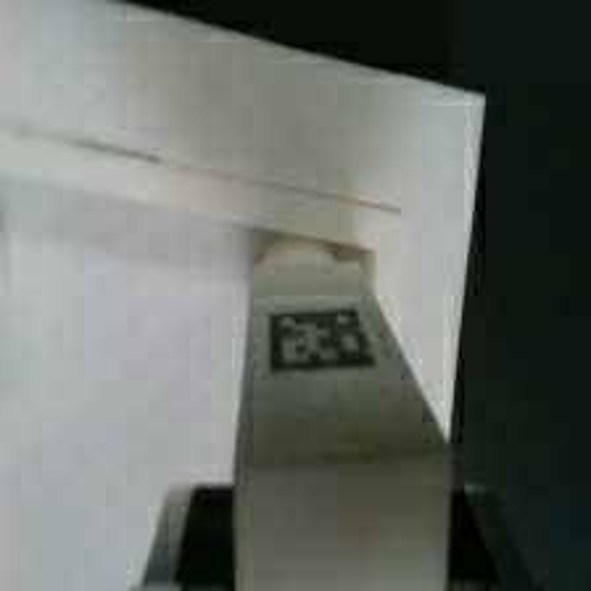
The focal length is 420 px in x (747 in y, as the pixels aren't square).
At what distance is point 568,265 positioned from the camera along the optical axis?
0.152 metres

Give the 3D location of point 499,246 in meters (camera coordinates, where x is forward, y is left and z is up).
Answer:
(0.149, -0.071, 0.009)

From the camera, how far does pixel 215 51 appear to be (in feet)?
0.359

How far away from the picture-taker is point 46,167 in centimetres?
11.1

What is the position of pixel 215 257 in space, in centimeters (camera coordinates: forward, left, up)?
(14.3, 2.9, 0.7)

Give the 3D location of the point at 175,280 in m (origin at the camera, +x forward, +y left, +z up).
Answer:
(0.144, 0.043, 0.002)

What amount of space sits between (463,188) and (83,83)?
0.340 ft

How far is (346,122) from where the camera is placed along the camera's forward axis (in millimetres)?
113

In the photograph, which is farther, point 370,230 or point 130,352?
point 130,352

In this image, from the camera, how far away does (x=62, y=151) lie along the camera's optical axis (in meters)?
0.111

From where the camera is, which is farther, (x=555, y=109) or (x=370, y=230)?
(x=555, y=109)

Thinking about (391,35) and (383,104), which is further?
(391,35)

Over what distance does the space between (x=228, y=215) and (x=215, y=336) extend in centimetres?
3.9

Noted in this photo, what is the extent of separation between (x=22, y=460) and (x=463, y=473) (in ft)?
0.533

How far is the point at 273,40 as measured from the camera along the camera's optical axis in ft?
0.446

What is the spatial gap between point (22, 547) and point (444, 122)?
0.168 m

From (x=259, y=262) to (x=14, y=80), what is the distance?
74 millimetres

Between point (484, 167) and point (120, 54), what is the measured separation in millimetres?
117

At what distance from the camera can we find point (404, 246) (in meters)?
0.119

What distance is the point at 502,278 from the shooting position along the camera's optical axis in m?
0.151

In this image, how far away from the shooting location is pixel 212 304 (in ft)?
0.477
